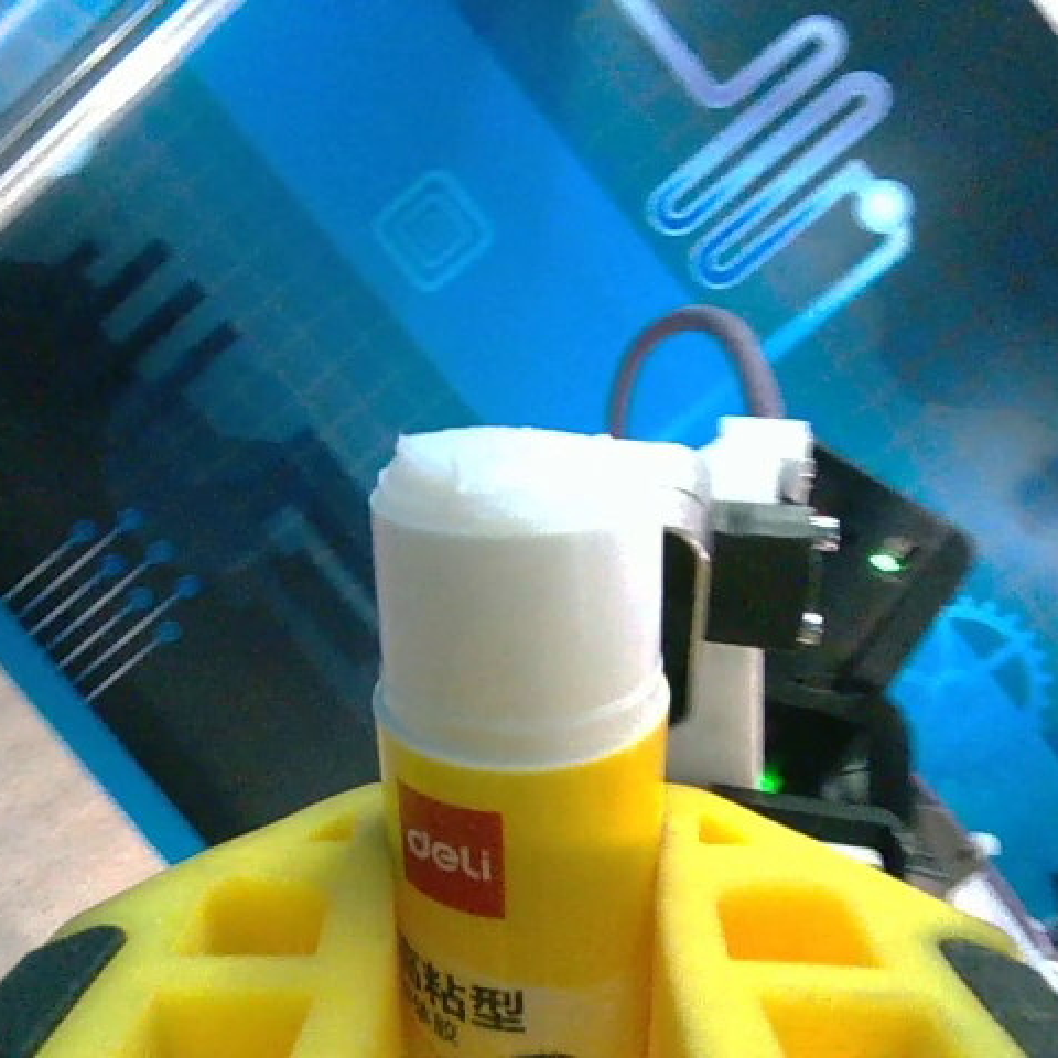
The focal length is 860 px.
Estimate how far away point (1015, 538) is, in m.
0.680
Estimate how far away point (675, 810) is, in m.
0.084
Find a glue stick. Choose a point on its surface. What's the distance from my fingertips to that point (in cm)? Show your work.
Where the fingertips would meet: at (525, 843), depth ~ 9.3 cm
Glue stick: at (521, 706), depth ~ 6.3 cm
Ahead = object depth - fingertip depth = 6.3 - 9.3 = -3.0 cm
Right of the fingertips ~ -0.1 cm
Down from the fingertips ~ -2.1 cm
Distance = sqrt(ahead**2 + right**2 + down**2) = sqrt((-3.0)**2 + (-0.1)**2 + (-2.1)**2) = 3.7 cm
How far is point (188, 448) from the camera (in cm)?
71.2
